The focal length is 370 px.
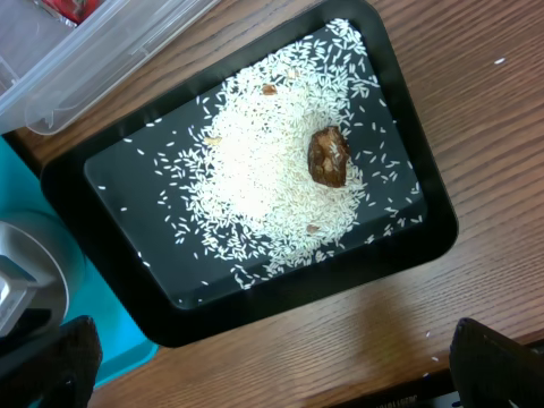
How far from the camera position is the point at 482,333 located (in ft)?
0.270

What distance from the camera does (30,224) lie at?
297 mm

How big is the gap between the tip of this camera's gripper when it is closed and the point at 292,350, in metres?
0.288

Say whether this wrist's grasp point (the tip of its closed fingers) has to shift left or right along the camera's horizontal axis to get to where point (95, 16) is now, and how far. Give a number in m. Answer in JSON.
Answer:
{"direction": "left", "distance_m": 0.084}

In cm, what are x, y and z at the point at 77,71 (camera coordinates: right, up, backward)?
(-13.0, 8.8, -24.4)

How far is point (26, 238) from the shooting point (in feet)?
0.941

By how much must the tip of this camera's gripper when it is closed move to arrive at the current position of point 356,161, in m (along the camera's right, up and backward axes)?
(0.064, 0.067, -0.186)

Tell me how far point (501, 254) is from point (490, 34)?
16.9 cm

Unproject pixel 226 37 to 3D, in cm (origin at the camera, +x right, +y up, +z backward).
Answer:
(-3.3, 12.0, -26.4)

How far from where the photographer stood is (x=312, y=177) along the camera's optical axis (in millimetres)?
270

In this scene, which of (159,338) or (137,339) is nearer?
(159,338)

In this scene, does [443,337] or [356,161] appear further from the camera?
[443,337]

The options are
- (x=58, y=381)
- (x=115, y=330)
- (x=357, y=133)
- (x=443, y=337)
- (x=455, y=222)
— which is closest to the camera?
(x=58, y=381)

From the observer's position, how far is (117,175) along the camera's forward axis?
312 mm

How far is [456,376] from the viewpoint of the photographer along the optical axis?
0.092 meters

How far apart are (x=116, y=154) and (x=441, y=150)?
258mm

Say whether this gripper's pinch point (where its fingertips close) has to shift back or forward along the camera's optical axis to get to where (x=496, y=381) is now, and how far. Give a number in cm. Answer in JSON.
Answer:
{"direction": "back", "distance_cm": 1.8}

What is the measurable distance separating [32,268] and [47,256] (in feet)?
0.047

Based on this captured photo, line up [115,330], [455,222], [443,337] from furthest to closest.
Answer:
[115,330], [443,337], [455,222]

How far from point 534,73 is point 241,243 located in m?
0.249

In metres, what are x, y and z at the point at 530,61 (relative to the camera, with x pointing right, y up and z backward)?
(0.175, 0.096, -0.244)

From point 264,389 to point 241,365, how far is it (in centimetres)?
3.8

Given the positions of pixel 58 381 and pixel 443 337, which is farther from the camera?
pixel 443 337

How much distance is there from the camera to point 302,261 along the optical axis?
0.319m

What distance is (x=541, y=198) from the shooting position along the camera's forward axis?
0.277 metres

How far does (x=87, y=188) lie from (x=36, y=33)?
0.124m

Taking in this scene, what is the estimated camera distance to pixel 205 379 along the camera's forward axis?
390mm
